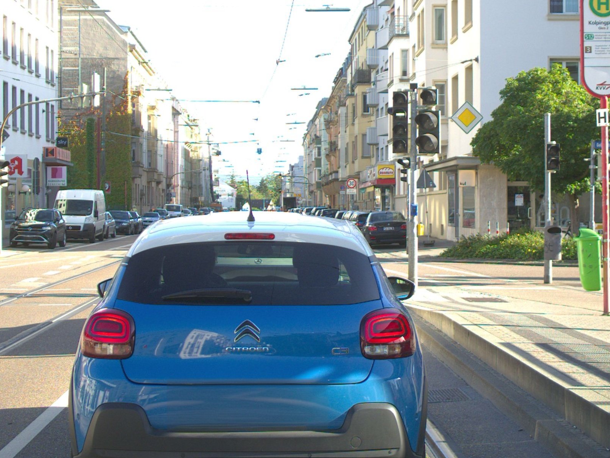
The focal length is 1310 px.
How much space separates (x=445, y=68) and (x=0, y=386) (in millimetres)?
47063

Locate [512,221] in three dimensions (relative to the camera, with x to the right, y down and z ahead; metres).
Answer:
(7.67, -0.29, 48.27)

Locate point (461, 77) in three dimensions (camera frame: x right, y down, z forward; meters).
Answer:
(6.77, -6.50, 56.40)

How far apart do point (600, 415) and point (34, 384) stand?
535cm

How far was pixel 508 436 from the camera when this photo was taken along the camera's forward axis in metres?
8.81

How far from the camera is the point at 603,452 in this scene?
7557mm

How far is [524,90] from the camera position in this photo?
4063 cm

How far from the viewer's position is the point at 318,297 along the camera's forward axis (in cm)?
595

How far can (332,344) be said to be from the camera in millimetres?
5869

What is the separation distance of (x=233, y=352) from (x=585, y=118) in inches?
1311

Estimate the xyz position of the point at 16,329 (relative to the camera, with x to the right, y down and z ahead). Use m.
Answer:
(-3.64, 1.25, 16.43)

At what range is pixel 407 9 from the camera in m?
79.6

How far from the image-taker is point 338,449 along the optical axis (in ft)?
18.9

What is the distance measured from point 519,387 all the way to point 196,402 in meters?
5.05

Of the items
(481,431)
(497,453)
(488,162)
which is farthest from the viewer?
(488,162)

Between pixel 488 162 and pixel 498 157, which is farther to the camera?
pixel 488 162

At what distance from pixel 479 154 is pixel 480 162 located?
0.99 feet

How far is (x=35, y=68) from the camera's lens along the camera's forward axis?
6506cm

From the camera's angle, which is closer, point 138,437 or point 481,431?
point 138,437

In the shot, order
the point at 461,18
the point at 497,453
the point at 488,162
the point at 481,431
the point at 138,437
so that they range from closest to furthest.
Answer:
the point at 138,437 → the point at 497,453 → the point at 481,431 → the point at 488,162 → the point at 461,18

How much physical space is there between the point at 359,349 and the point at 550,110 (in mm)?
33585

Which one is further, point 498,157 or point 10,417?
point 498,157

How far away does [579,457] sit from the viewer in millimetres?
7594
